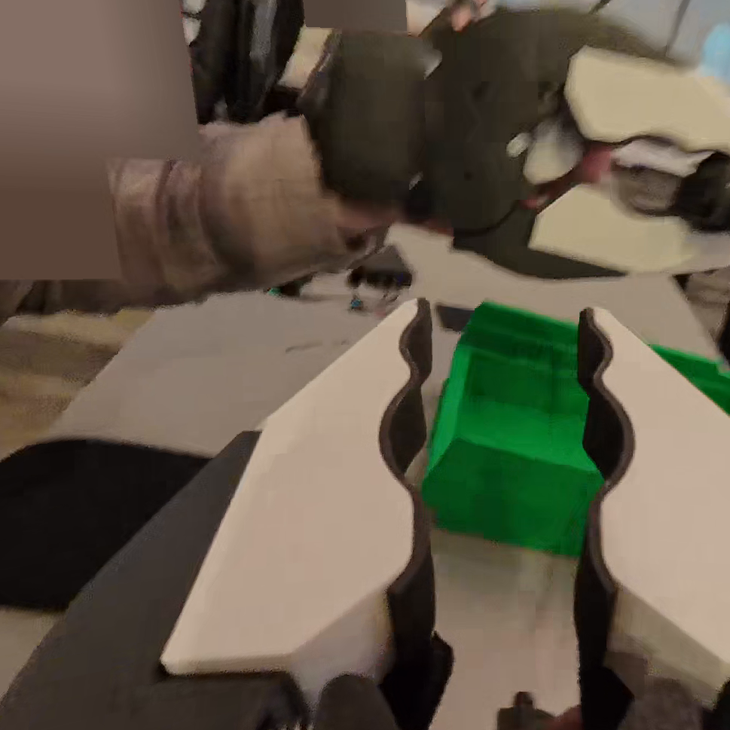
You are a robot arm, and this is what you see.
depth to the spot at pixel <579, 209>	0.218m
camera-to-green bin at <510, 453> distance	0.395m
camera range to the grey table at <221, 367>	0.607m
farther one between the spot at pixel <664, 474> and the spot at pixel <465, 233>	the spot at pixel <465, 233>
